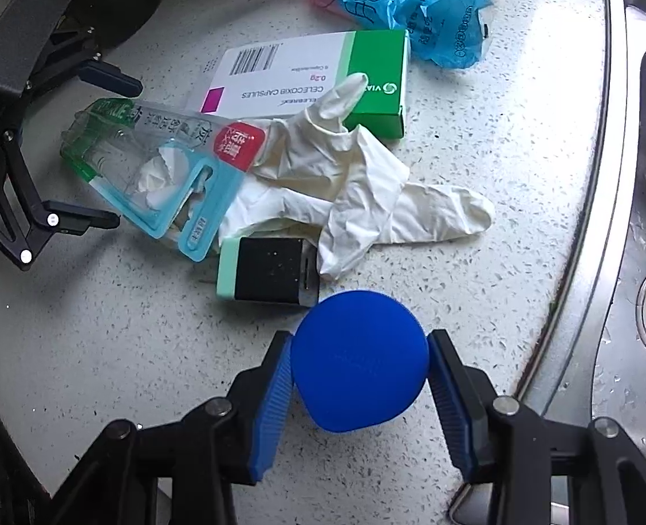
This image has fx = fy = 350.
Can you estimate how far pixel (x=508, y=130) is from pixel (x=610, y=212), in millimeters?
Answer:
68 mm
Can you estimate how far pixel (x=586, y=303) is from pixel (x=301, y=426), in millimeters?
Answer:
145 mm
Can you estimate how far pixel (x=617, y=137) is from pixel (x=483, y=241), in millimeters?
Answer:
104 mm
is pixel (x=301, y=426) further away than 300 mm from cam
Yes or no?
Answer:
No
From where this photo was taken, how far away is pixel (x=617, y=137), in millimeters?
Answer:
129 mm
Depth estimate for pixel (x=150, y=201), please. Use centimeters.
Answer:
15.8 cm
